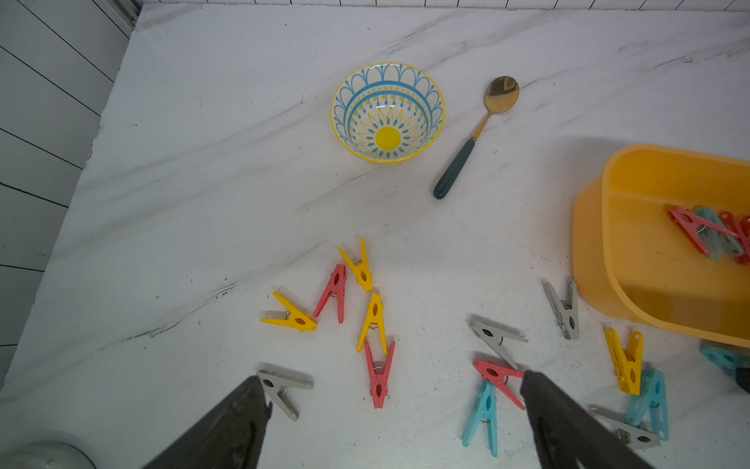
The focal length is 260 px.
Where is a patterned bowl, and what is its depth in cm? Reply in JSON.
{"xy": [386, 108], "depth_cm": 32.1}
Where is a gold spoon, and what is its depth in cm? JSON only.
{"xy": [501, 95], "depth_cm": 32.7}
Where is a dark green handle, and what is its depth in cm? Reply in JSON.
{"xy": [446, 181], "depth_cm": 30.0}
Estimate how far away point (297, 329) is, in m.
0.268
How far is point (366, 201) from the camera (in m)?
0.305
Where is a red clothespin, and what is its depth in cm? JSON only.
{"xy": [496, 373], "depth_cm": 25.2}
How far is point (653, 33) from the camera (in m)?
0.375
